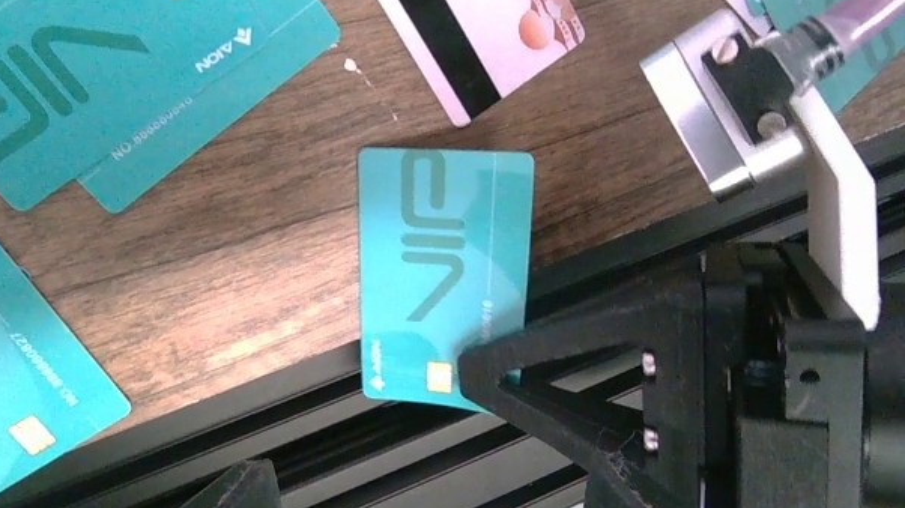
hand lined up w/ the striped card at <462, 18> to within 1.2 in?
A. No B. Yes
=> A
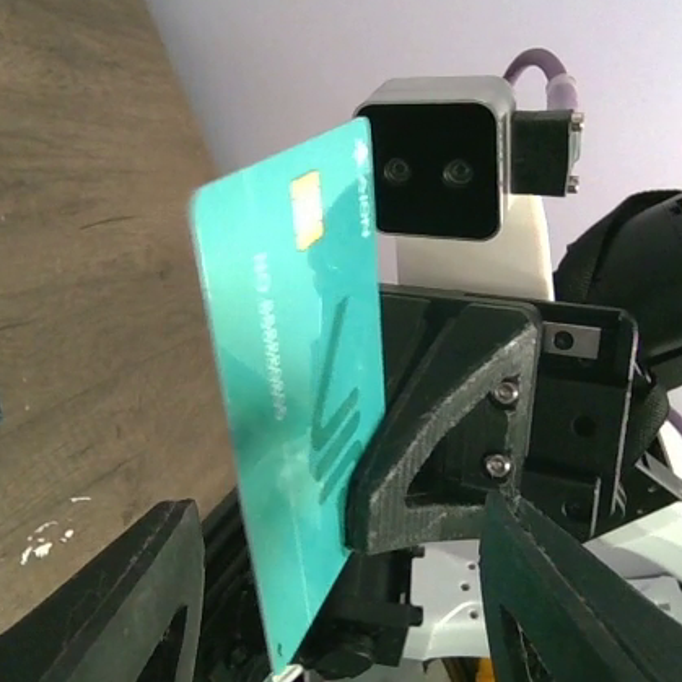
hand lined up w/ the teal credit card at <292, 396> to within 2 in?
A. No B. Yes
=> B
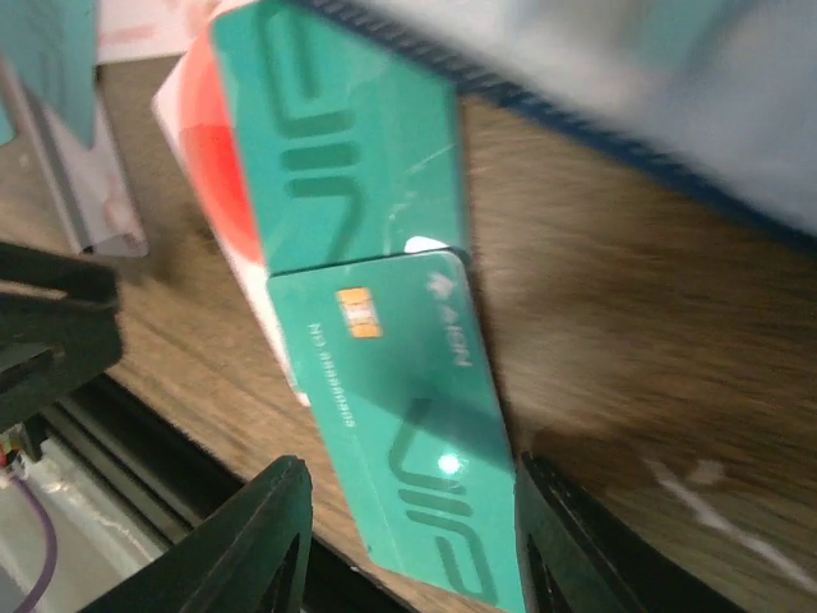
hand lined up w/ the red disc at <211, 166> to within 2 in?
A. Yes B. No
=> B
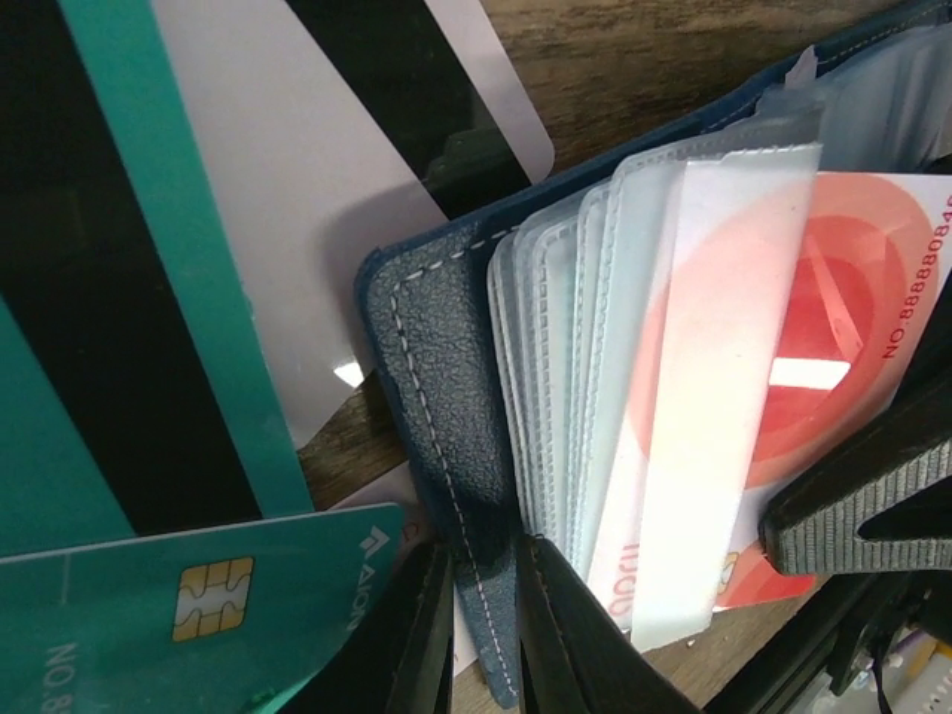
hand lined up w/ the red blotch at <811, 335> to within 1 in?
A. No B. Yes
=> A
